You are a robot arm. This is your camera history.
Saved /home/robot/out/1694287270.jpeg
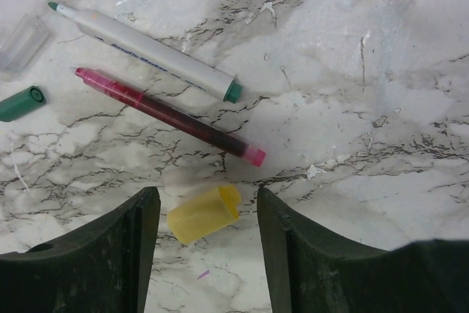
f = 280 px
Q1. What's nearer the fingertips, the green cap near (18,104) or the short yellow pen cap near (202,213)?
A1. short yellow pen cap

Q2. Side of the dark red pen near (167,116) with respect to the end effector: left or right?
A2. left

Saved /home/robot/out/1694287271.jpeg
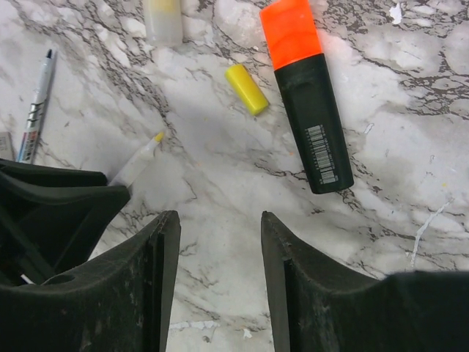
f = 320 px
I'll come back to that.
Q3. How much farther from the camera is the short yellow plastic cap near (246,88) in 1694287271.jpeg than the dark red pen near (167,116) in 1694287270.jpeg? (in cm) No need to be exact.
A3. 3

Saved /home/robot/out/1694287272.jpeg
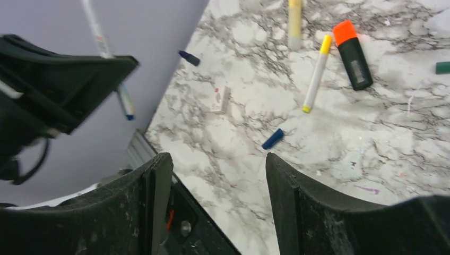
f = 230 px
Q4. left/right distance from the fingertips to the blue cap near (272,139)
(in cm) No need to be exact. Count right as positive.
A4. 8

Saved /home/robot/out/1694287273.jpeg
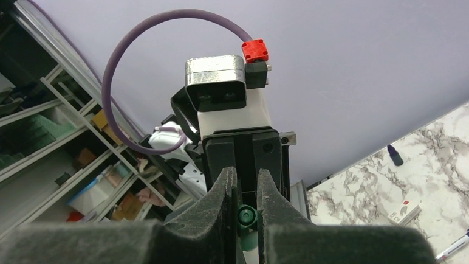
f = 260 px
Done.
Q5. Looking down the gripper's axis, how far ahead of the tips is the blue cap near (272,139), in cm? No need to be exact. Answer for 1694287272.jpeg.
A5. 14

